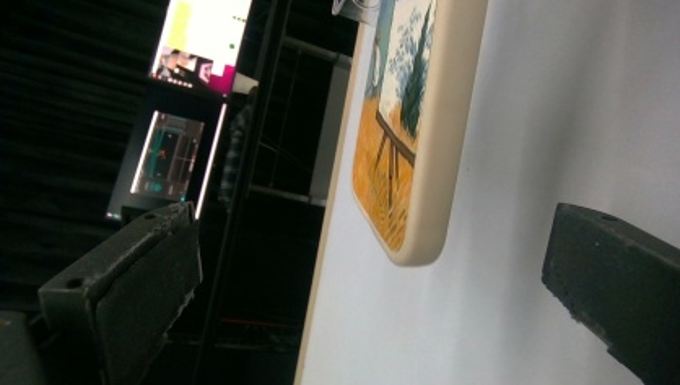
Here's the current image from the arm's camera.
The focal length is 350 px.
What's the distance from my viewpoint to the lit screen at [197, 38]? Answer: 1551 millimeters
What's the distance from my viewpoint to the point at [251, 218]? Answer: 1600 millimeters
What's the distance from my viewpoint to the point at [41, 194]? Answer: 1583 millimeters
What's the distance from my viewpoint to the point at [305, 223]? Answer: 1673 millimeters
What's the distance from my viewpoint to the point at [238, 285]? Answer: 1424 millimeters
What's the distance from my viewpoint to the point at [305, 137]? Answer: 1797 millimeters
